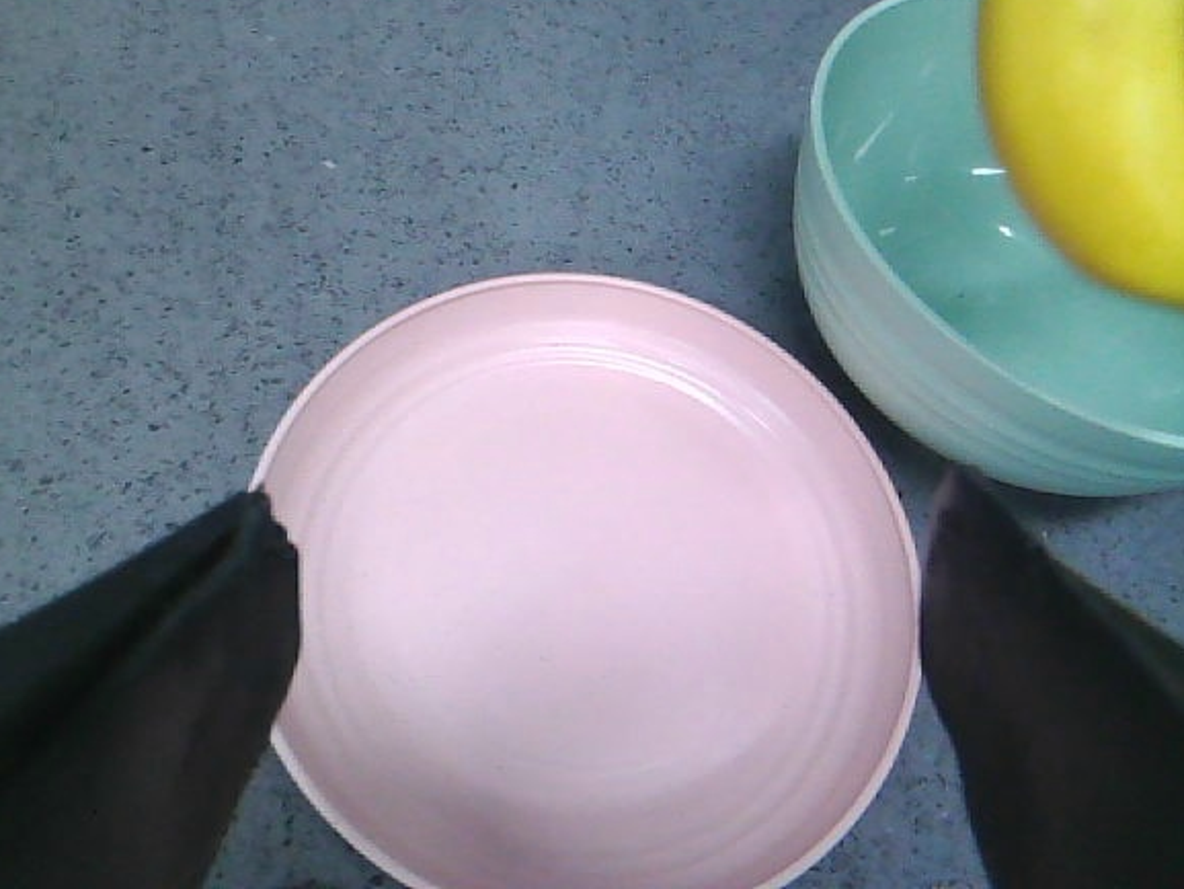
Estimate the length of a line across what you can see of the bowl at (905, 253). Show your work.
True size ≈ 16.0 cm
Edges: (819, 69), (1167, 487)
Size in pixels = √((1167 − 819)² + (487 − 69)²) = 544 px
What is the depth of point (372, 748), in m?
0.255
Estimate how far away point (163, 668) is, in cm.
7.7
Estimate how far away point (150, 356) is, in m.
0.324
